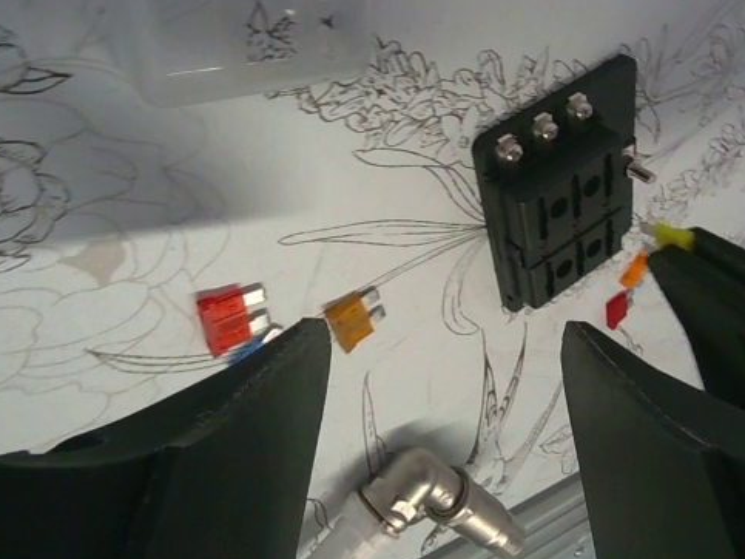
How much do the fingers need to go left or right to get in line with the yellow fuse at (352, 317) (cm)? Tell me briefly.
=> Maybe 2.6cm left.
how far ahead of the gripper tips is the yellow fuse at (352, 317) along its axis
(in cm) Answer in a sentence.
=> The yellow fuse at (352, 317) is 3.1cm ahead.
